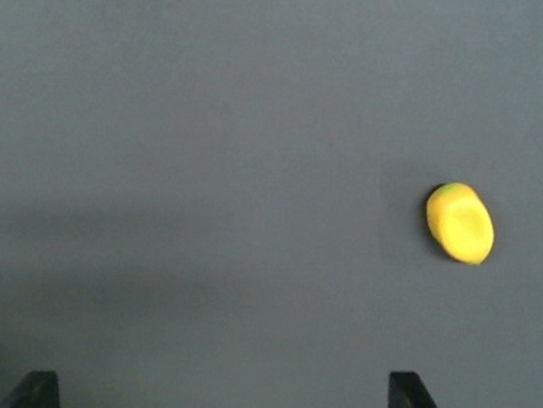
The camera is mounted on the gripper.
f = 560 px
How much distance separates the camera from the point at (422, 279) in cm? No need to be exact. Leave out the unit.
60
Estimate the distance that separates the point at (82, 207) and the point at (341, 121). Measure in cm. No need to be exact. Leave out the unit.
27
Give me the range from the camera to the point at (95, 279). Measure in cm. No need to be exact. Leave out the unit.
57
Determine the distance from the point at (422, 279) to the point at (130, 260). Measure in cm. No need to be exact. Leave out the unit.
30
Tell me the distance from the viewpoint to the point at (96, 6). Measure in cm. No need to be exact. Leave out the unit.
50
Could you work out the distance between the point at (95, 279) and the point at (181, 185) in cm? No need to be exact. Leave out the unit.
13
